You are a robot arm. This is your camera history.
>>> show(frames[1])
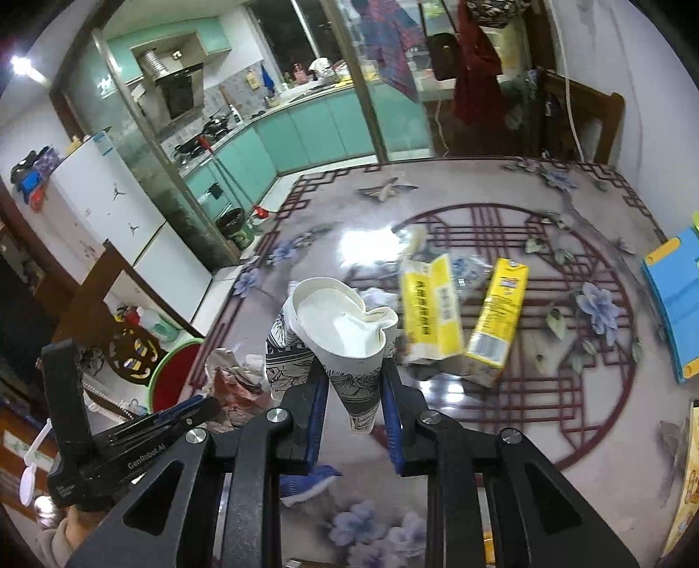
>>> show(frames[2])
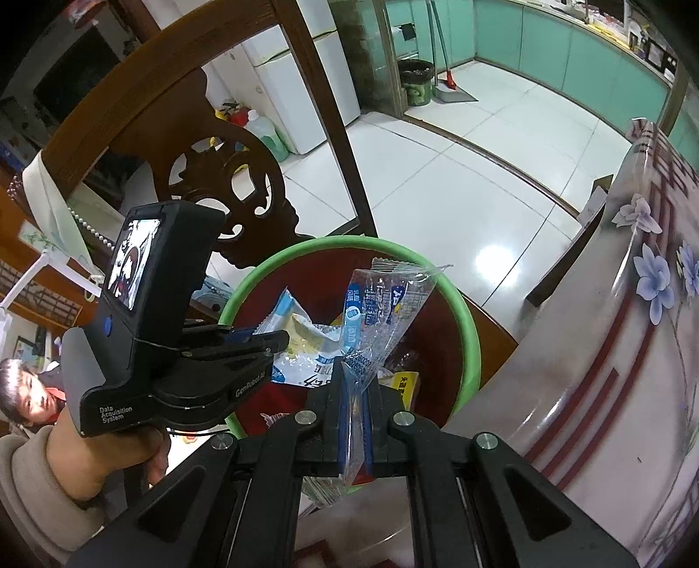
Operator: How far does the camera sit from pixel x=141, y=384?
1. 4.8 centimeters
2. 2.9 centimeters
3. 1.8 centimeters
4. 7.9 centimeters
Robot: 4
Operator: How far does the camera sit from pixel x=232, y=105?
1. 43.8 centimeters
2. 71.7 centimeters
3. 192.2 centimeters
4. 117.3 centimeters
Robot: 4
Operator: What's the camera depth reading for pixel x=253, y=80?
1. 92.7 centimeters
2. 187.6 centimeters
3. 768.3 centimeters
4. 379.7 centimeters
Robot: 1
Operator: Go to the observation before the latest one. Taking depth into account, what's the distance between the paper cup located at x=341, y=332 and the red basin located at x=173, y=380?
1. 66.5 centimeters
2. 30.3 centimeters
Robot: 1
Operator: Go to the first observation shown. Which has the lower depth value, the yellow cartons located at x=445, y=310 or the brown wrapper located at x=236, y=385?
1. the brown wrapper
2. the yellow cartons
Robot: 1
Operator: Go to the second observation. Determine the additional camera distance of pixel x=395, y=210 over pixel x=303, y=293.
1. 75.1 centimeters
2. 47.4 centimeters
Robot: 1
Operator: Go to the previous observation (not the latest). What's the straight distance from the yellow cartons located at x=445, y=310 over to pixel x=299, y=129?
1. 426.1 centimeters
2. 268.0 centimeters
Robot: 2
